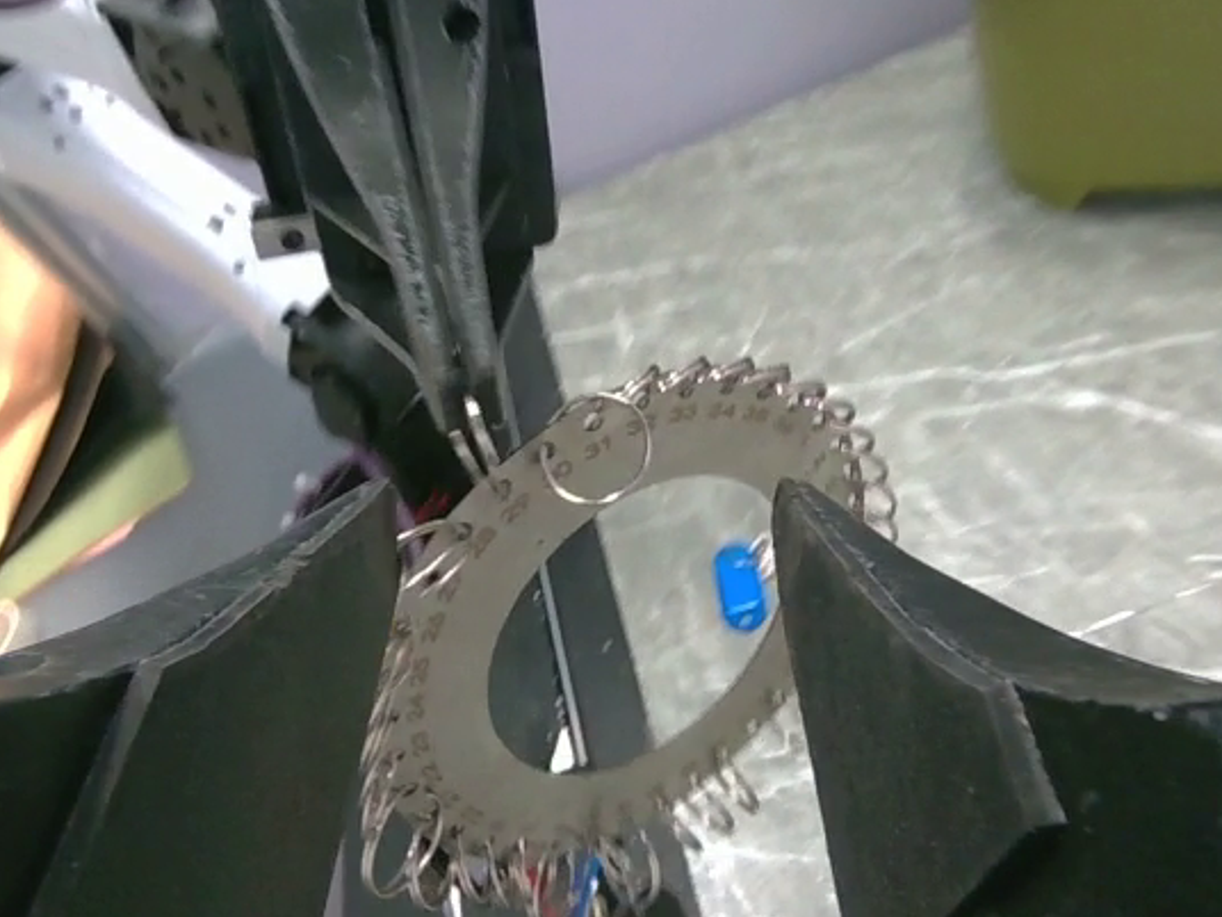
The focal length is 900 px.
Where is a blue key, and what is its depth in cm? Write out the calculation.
Position in the image: (737, 562)
Edges: (734, 543), (747, 634)
Size in the image = sqrt((747 - 734)^2 + (634 - 543)^2) = 92 px
Real size: about 4.7 cm
Depth = focal length * real size / size in the image = 900 * 4.7 / 92 = 46.0 cm
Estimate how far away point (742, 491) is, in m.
0.49
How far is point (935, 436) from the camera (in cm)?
47.2
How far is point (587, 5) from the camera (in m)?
0.69
